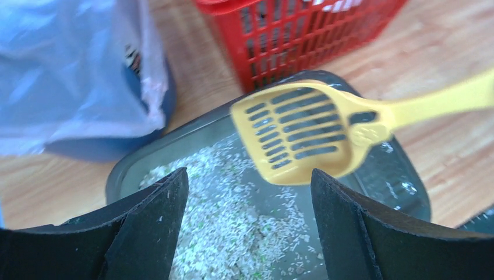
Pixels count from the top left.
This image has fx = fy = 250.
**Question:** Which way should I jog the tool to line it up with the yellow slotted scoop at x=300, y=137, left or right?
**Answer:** right

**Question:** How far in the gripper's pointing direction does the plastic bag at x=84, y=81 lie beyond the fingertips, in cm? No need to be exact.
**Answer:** 6cm

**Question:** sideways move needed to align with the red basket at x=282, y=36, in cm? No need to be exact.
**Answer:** 3cm to the right

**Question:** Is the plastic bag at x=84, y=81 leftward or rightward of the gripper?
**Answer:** left

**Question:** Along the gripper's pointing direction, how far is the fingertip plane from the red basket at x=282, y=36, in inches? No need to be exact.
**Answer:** 7in

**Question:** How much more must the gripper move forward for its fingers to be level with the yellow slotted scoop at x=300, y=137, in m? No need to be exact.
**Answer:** 0.07m

